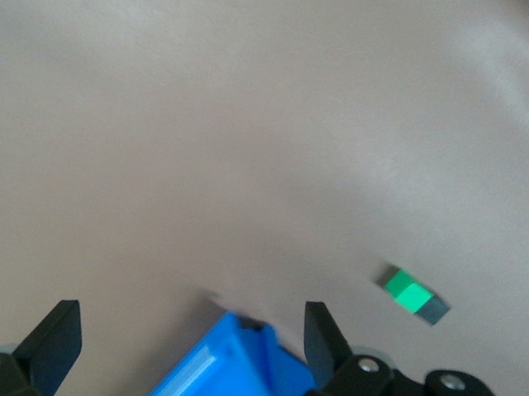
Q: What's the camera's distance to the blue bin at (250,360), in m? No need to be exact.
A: 0.43 m
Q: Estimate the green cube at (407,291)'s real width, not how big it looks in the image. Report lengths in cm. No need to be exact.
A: 5 cm
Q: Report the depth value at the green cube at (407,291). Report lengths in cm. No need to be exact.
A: 47 cm
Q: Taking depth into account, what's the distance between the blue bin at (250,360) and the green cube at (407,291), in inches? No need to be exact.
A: 8 in
